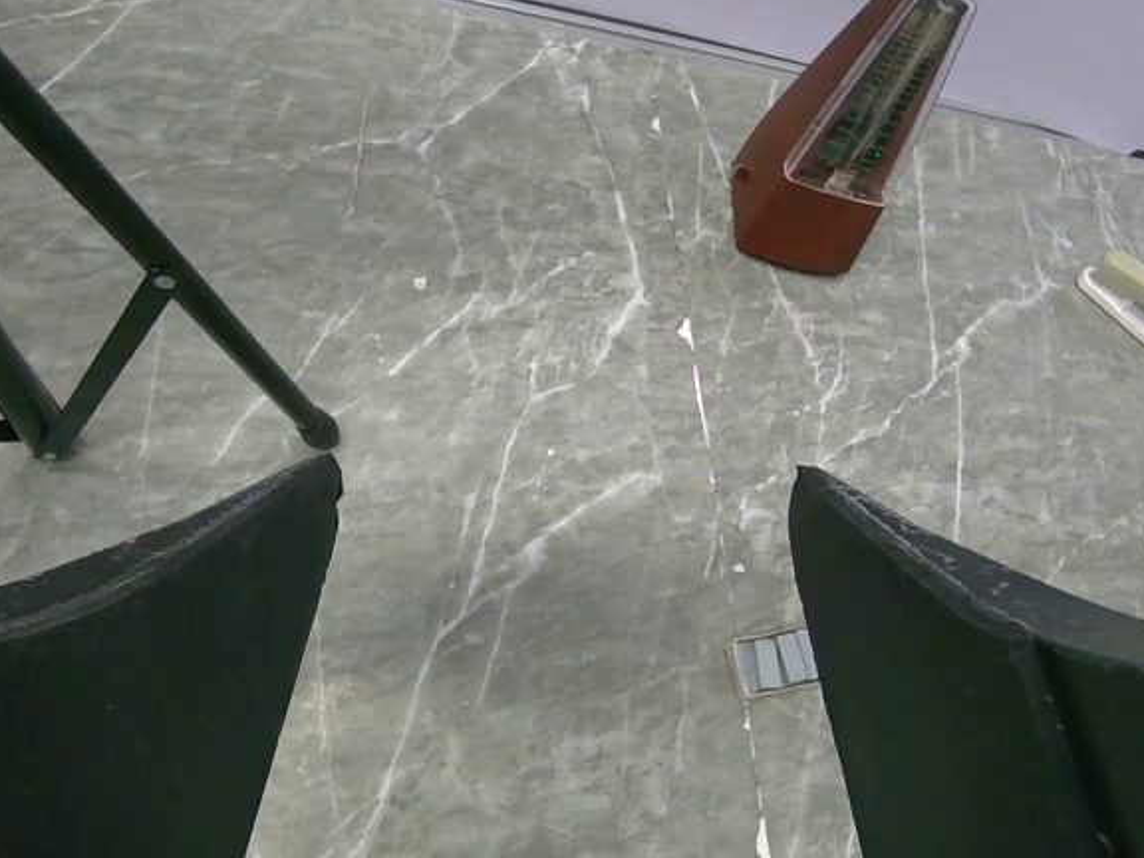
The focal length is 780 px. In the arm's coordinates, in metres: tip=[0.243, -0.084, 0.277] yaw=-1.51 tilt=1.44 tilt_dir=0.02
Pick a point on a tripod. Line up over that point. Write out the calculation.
Tripod: at (32, 420)
Where the gripper would land: (411, 706)
Gap right in the image ~ -0.184 m
Gap up in the image ~ 0.097 m
Image right, in the arm's axes = (cos(yaw), sin(yaw)) = (cos(-1.51), sin(-1.51)) = (0.061, -0.998)
Image up, in the arm's axes = (-sin(yaw), cos(yaw)) = (0.998, 0.061)
Move = gap right * image right + gap up * image up = -0.184 * (0.061, -0.998) + 0.097 * (0.998, 0.061) = (0.086, 0.190) m
Goal = tip + move = (0.243, -0.084) + (0.086, 0.190) = (0.329, 0.106) m
Distance to move = sqrt(0.086**2 + 0.190**2) = 0.209 m
Lined up before the move (within 0.02 m)? 0.209 >= 0.02, so no
